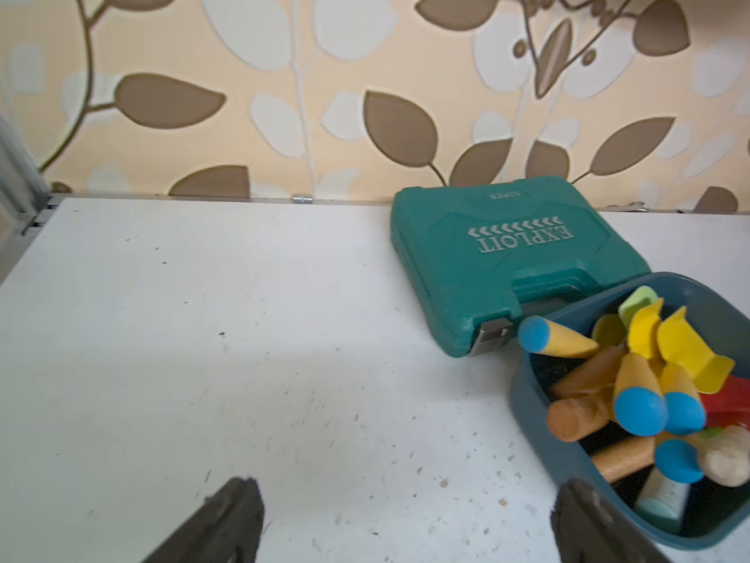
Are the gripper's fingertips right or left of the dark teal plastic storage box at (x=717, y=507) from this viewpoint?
Left

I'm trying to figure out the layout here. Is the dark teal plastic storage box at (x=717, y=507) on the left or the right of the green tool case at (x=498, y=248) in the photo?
Right

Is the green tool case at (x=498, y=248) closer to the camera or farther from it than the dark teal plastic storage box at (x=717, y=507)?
Farther

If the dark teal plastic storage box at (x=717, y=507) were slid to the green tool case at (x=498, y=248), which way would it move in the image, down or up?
Up

